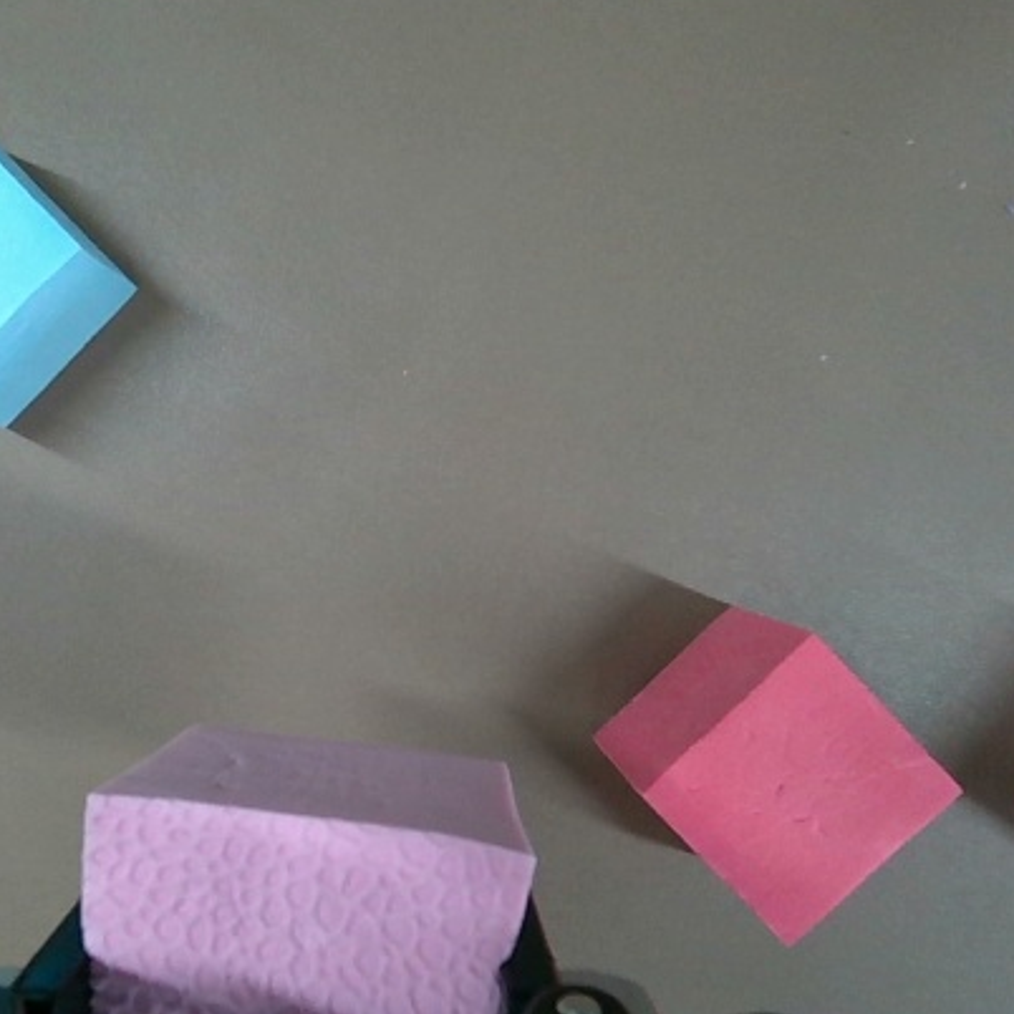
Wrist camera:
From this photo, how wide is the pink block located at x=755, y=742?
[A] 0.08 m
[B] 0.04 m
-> A
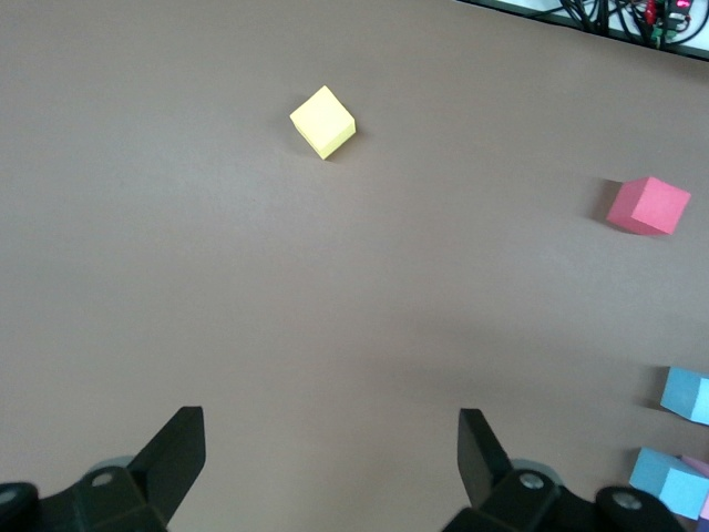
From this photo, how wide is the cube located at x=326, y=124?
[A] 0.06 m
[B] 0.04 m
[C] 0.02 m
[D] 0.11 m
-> A
